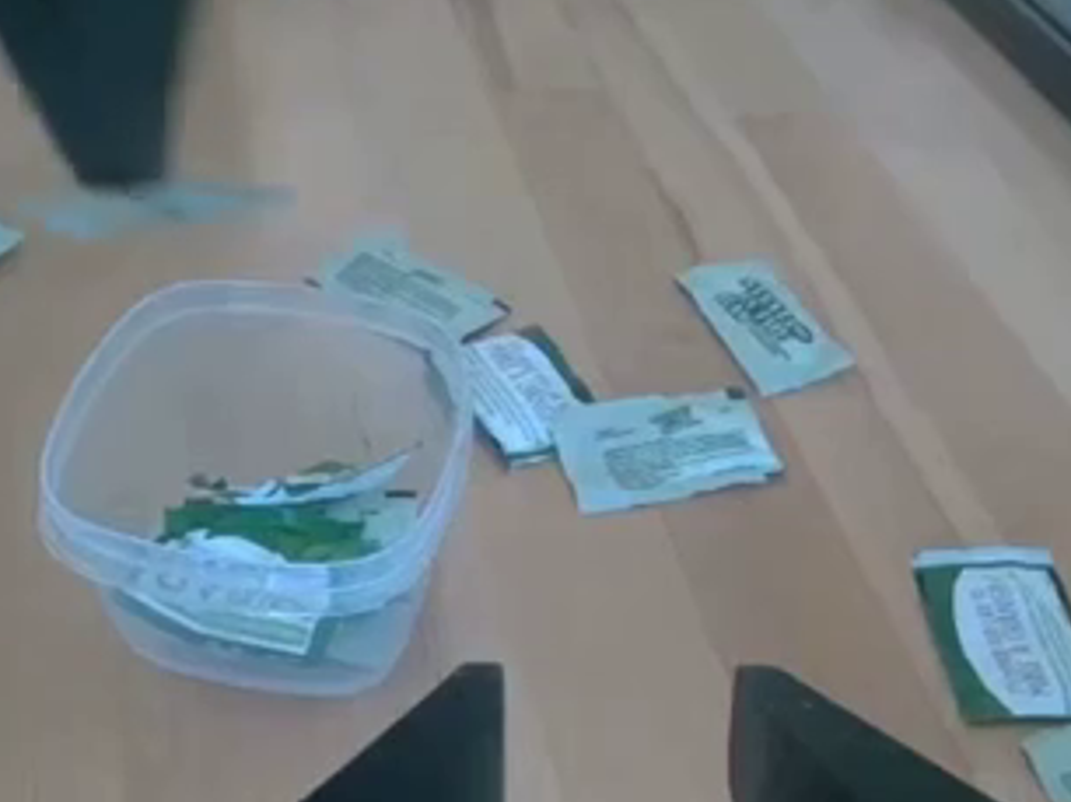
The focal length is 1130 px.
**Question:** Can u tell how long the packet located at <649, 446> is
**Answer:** 59 millimeters.

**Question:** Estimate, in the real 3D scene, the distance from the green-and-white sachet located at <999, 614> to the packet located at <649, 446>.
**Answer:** 102 millimeters.

